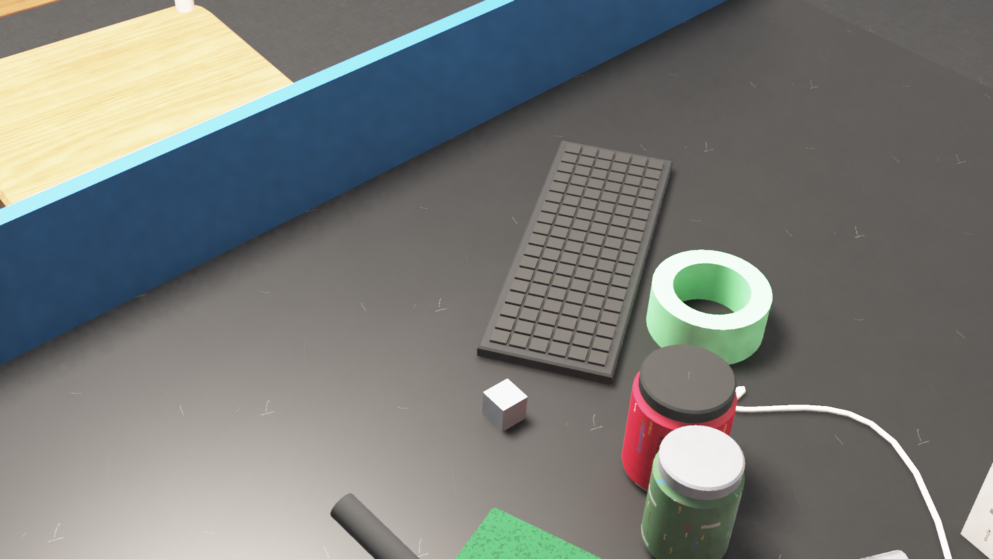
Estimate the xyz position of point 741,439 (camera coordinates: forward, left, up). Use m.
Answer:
(1.143, -0.220, -0.144)

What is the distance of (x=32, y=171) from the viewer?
1.63 metres

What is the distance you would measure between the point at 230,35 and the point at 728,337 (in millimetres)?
1028

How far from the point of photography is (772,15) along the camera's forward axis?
172.9 centimetres

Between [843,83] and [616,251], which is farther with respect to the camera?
[843,83]

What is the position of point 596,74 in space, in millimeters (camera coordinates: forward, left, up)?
(1598, -126, 258)

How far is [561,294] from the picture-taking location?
125.5cm

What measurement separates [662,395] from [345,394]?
305 millimetres

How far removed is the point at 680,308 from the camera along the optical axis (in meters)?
1.20

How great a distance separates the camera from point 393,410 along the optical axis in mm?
1152

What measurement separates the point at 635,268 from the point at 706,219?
13.5cm

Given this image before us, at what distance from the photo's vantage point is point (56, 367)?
1.17m

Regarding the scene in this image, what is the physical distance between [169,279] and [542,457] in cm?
42.8

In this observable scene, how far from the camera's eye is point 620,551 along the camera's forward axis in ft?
3.43

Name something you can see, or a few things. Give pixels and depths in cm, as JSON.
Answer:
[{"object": "keyboard", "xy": [579, 264], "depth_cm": 129.1}, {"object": "cube", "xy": [504, 405], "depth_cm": 112.4}]

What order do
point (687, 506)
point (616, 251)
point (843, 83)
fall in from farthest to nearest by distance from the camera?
1. point (843, 83)
2. point (616, 251)
3. point (687, 506)

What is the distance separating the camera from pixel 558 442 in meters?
1.13
